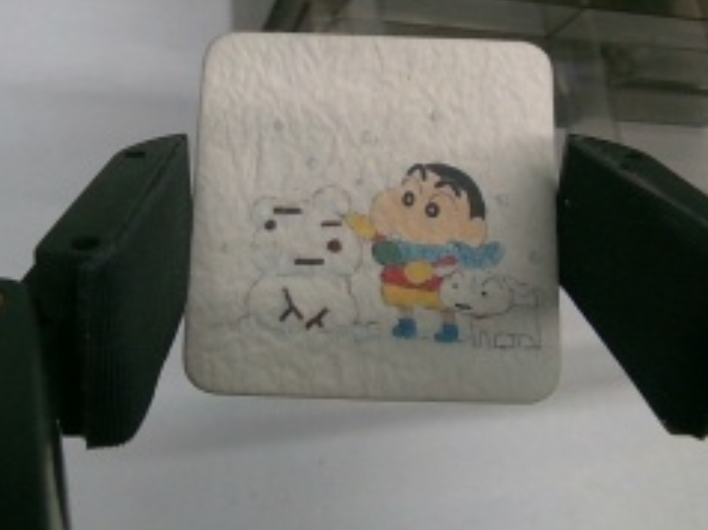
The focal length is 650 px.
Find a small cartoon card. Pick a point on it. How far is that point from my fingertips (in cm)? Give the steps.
Where the fingertips would meet: at (387, 187), depth ≈ 11.2 cm
Small cartoon card: at (376, 257), depth ≈ 8.9 cm
Forward = object depth - fingertip depth = 8.9 - 11.2 = -2.3 cm
Right of the fingertips ≈ -0.4 cm
Down from the fingertips ≈ 0.9 cm
Straight-line distance = √(forward² + right² + down²) = √((-2.3)² + (-0.4)² + 0.9²) = 2.5 cm
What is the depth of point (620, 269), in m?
0.083
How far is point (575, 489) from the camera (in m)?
0.230
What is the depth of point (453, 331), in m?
0.088
